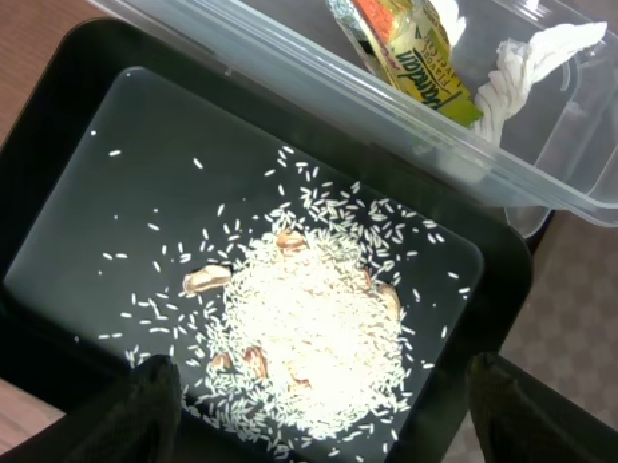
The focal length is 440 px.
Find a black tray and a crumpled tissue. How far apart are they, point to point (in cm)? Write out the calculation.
Black tray: at (11, 209), depth ≈ 24.0 cm
Crumpled tissue: at (525, 62), depth ≈ 23.8 cm
Offset in the image plane ≈ 29.7 cm
Depth offset = 24.0 - 23.8 = 0.2 cm
Total distance = √(offset in the image plane² + depth offset²) = √(29.7² + 0.2²) = 29.7 cm
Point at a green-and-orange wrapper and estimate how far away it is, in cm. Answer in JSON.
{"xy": [404, 48], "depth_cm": 23.9}
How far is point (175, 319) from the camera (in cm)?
25.4
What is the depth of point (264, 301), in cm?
25.3
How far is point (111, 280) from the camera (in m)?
0.254
